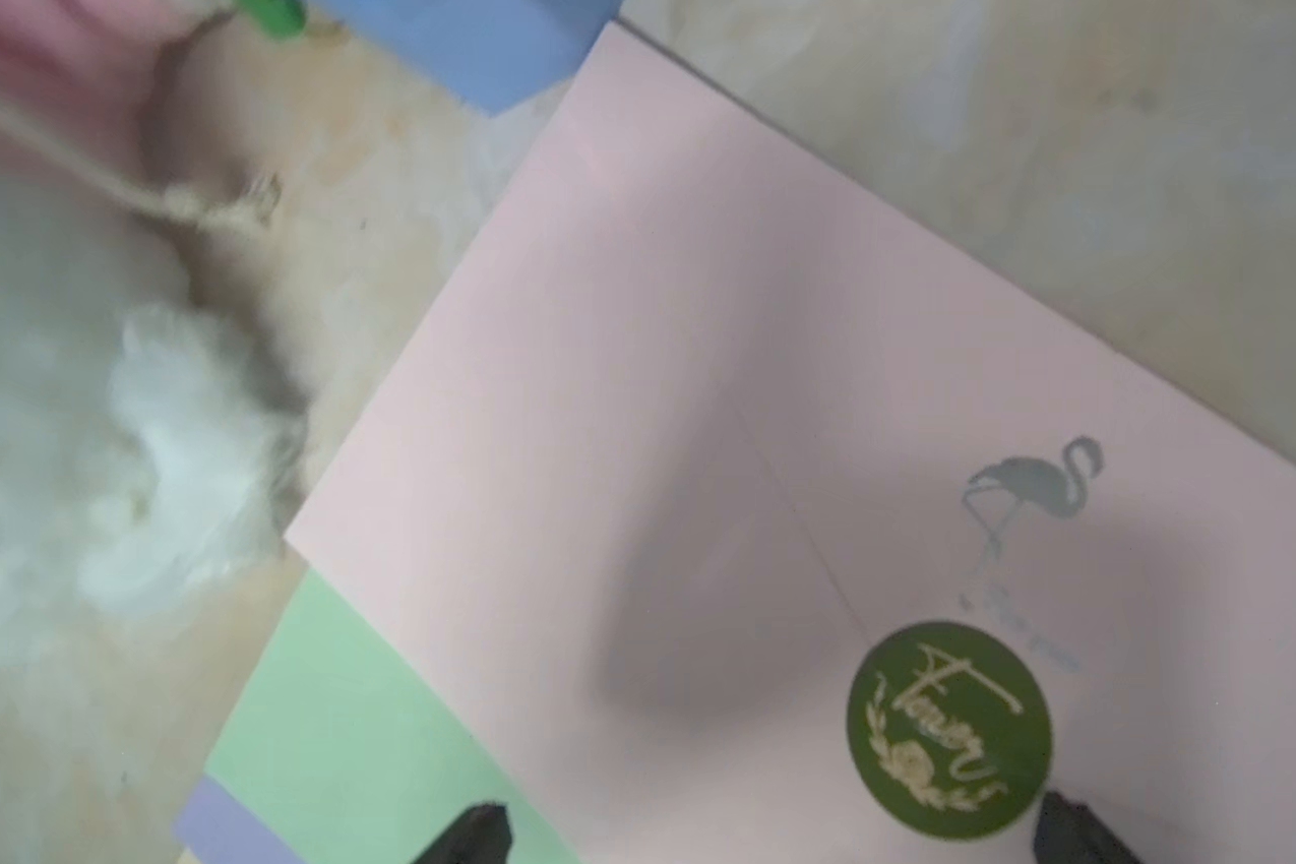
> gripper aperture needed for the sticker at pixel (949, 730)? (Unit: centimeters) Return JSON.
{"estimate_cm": 3.0}
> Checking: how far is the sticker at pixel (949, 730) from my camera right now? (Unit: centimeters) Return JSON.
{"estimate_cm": 10.4}
